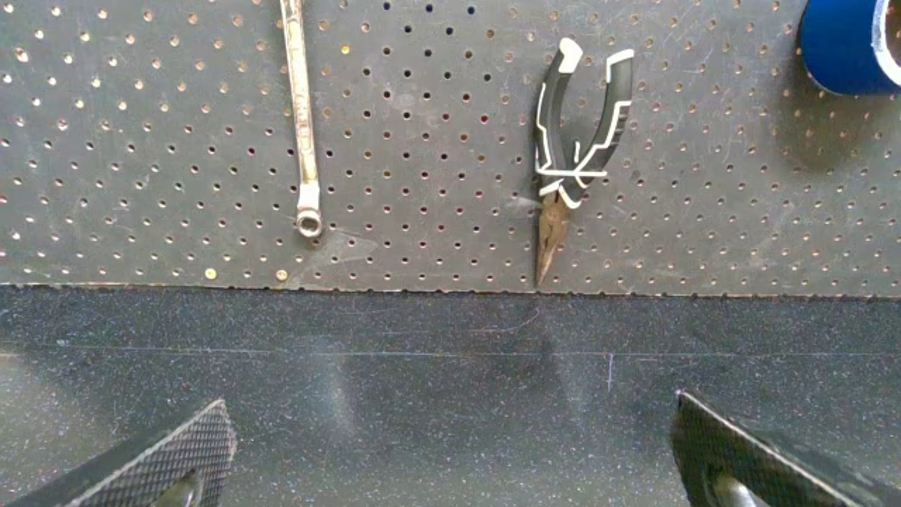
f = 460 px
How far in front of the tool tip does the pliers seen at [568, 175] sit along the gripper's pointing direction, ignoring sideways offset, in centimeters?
Roughly 21.0 cm.
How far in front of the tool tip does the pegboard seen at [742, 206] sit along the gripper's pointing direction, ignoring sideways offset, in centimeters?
Roughly 26.3 cm.
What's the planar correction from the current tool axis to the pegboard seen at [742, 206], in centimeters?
20.9 cm right / 4.5 cm down.
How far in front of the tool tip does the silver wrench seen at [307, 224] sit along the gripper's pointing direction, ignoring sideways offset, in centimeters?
Roughly 22.2 cm.
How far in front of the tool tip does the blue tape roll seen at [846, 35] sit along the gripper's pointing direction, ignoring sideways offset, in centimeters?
Roughly 24.5 cm.
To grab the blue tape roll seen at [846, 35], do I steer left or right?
Right.
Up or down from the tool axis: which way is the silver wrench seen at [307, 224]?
Down.
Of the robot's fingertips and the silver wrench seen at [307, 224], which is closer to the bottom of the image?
The robot's fingertips.
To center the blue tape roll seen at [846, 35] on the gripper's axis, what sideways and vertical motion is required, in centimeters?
22.6 cm right / 7.0 cm up.
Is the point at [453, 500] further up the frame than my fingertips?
No.
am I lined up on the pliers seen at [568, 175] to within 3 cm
No.
